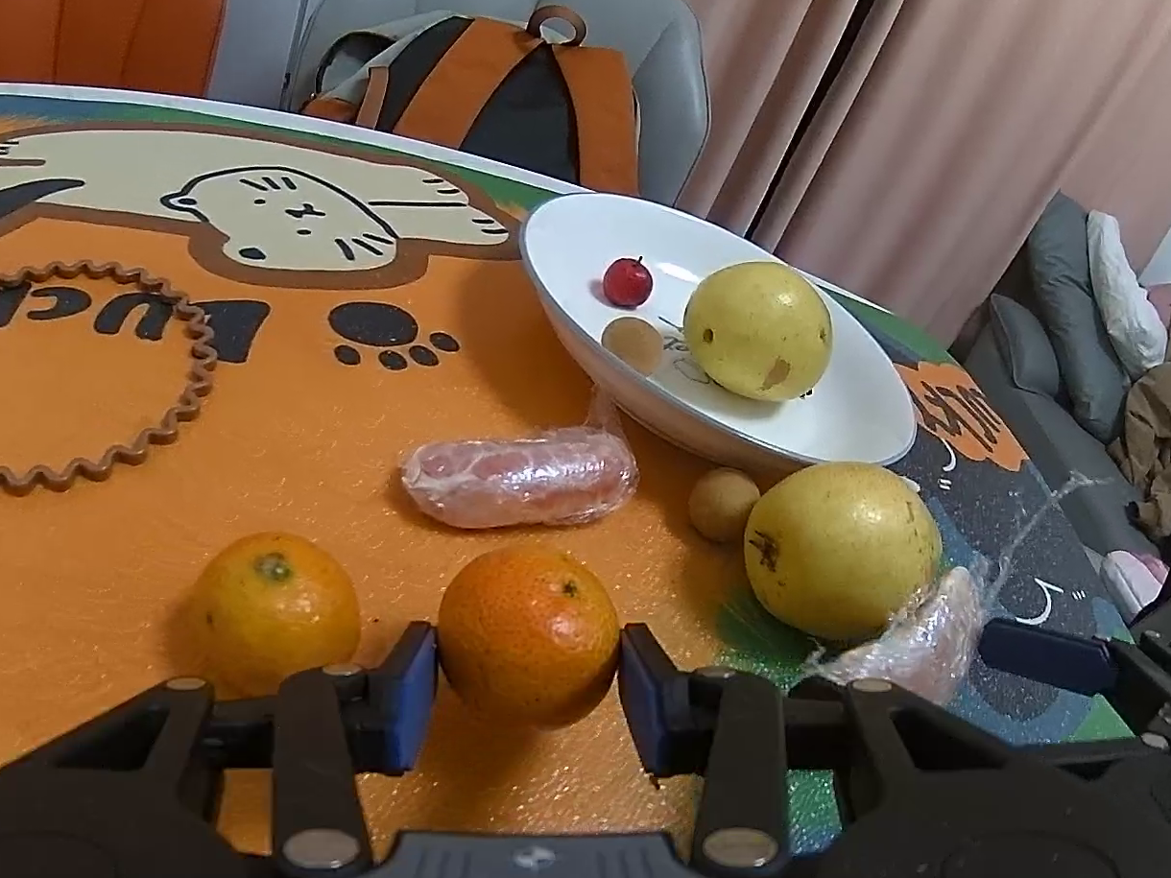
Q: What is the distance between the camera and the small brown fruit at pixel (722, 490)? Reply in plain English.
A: The z-distance from the camera to the small brown fruit at pixel (722, 490) is 0.245 meters.
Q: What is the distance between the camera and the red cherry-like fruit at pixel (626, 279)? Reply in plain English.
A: The z-distance from the camera to the red cherry-like fruit at pixel (626, 279) is 0.335 meters.
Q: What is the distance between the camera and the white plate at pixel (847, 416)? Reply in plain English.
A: The z-distance from the camera to the white plate at pixel (847, 416) is 0.326 meters.
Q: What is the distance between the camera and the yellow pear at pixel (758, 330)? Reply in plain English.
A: The z-distance from the camera to the yellow pear at pixel (758, 330) is 0.284 meters.
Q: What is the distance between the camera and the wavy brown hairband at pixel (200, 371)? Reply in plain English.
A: The z-distance from the camera to the wavy brown hairband at pixel (200, 371) is 0.225 meters.
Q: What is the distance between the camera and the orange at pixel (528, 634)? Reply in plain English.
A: The z-distance from the camera to the orange at pixel (528, 634) is 0.134 meters.
